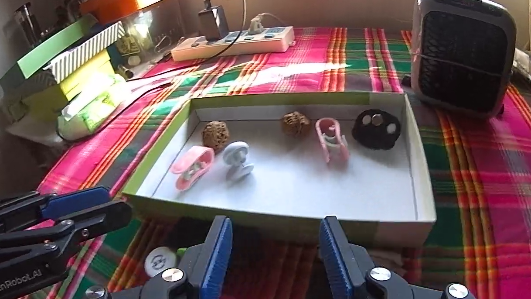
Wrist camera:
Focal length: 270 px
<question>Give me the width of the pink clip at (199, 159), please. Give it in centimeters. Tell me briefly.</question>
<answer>The width of the pink clip at (199, 159) is 2.6 cm.</answer>
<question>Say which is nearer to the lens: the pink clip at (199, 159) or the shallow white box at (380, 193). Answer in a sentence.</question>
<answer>Of the pink clip at (199, 159) and the shallow white box at (380, 193), the shallower in depth is the shallow white box.</answer>
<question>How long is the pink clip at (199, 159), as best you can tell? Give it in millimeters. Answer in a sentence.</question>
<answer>End to end, the pink clip at (199, 159) spans about 45 mm.</answer>
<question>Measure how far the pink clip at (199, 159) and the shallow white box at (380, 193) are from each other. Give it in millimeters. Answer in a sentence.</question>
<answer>Measured in 3D, the distance from the pink clip at (199, 159) to the shallow white box at (380, 193) is 170 mm.</answer>
